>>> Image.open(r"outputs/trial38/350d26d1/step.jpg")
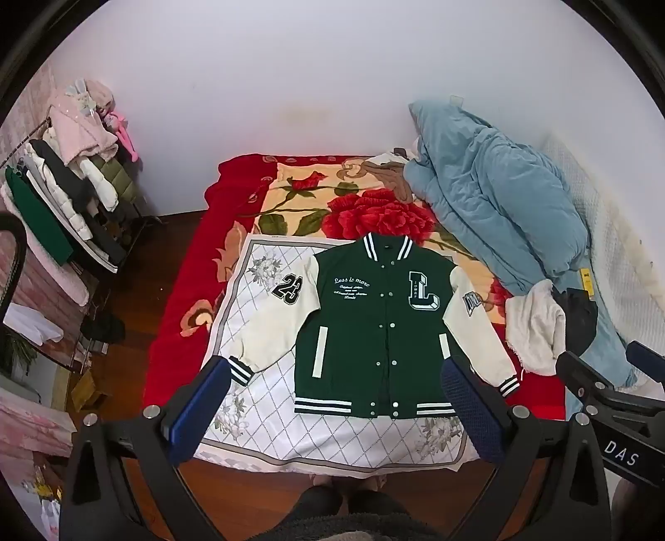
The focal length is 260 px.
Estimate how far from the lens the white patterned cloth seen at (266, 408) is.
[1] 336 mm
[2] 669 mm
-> 2
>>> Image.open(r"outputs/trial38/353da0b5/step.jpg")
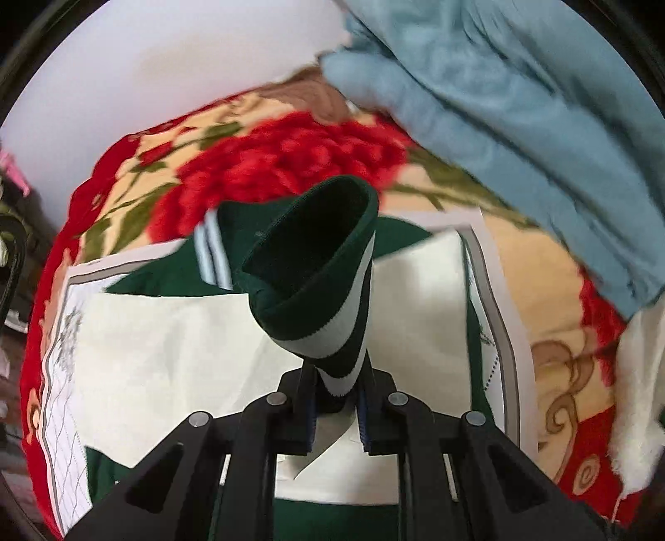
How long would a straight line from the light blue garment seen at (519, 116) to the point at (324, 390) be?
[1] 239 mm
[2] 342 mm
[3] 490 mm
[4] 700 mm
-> 3
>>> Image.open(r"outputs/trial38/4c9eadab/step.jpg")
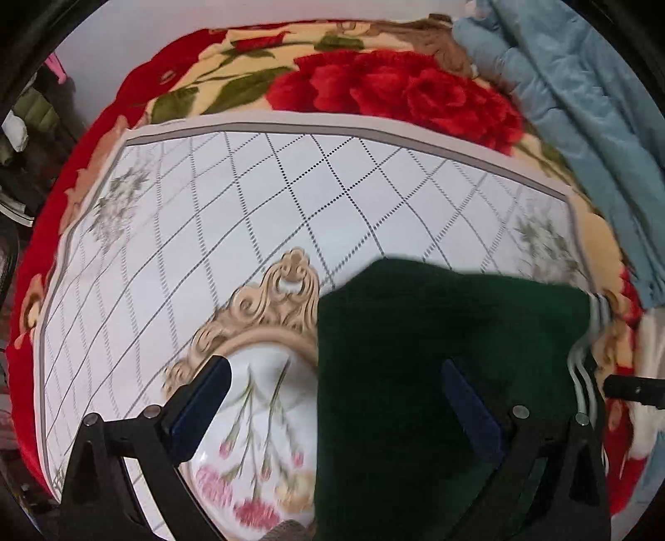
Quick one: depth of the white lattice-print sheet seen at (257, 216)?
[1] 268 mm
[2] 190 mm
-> 1
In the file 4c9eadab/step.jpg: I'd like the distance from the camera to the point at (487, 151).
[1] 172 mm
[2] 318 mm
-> 2
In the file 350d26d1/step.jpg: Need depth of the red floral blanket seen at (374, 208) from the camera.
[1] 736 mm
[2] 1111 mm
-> 2
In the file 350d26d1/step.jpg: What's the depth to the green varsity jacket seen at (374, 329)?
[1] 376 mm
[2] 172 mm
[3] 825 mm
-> 3
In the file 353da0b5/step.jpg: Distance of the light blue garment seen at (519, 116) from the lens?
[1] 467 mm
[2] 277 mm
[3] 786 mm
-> 2
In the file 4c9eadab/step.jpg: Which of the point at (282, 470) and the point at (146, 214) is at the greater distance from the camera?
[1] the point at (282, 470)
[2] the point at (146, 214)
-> 2
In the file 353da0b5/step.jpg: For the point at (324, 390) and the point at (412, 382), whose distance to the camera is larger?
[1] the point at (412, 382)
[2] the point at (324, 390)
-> 1
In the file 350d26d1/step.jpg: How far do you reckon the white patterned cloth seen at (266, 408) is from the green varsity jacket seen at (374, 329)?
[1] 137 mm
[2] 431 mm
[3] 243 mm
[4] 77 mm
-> 2
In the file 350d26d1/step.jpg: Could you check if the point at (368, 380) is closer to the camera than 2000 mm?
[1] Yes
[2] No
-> 1
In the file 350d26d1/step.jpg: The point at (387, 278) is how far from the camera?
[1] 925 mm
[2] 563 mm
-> 1
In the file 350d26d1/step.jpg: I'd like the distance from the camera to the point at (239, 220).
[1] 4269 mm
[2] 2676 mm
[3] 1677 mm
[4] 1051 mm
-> 4
